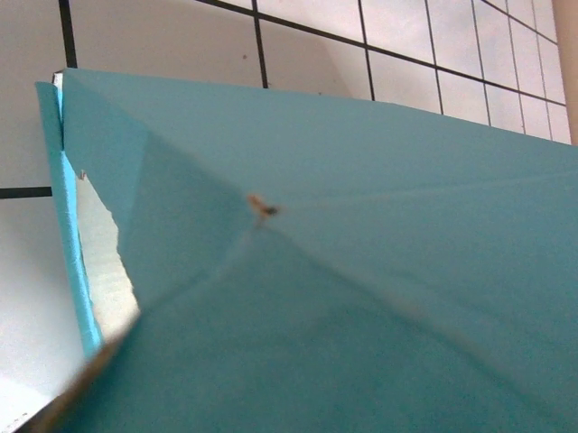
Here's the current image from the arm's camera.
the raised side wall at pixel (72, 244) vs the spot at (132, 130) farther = raised side wall at pixel (72, 244)
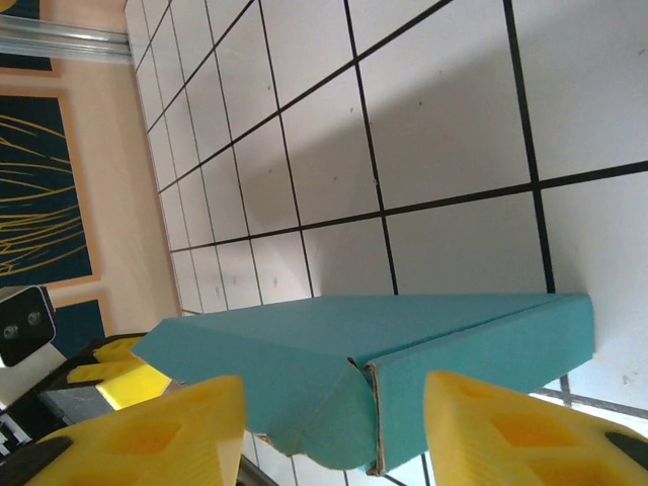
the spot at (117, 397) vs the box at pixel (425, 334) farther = spot at (117, 397)
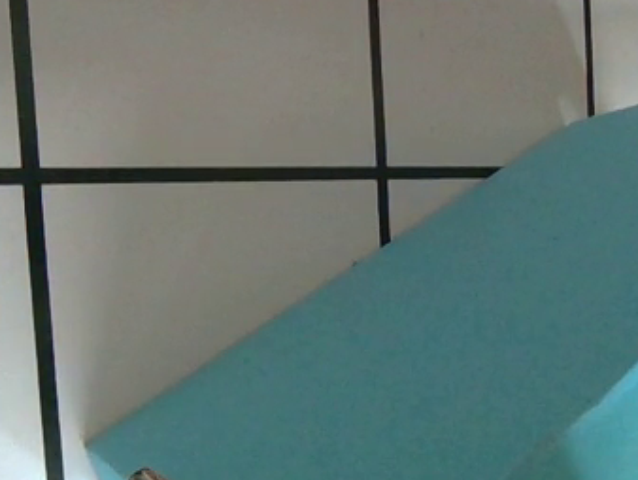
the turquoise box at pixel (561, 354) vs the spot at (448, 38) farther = spot at (448, 38)
